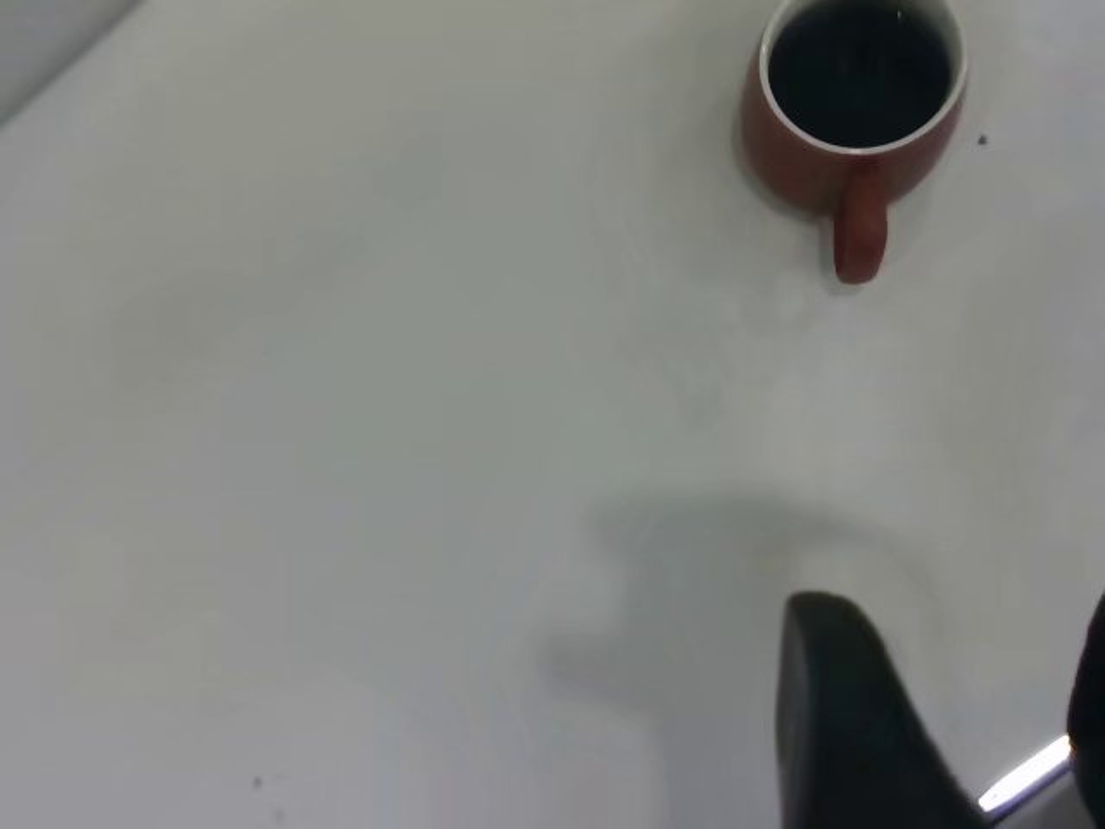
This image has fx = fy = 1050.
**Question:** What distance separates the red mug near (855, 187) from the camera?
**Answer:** 17 in.

